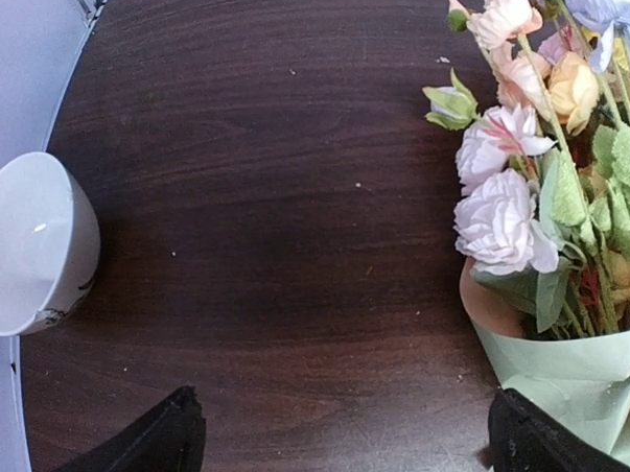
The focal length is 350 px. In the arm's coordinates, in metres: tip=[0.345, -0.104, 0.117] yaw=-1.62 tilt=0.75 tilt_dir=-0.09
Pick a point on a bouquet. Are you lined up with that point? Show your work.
Bouquet: at (562, 210)
Spot straight below the gripper: (340, 381)
Error right in the image ≈ 0.111 m
Error up in the image ≈ 0.081 m
Image right, in the arm's axes = (cos(yaw), sin(yaw)) = (cos(-1.62), sin(-1.62)) = (-0.049, -0.999)
Image up, in the arm's axes = (-sin(yaw), cos(yaw)) = (0.999, -0.049)
Move = error right · image right + error up · image up = 0.111 · (-0.049, -0.999) + 0.081 · (0.999, -0.049) = (0.075, -0.115) m
Target = tip + move = (0.345, -0.104) + (0.075, -0.115) = (0.420, -0.219) m
Length of the move = √(0.075² + (-0.115)²) = 0.137 m
Lined up (within 0.02 m)? 0.137 ≥ 0.02, so no
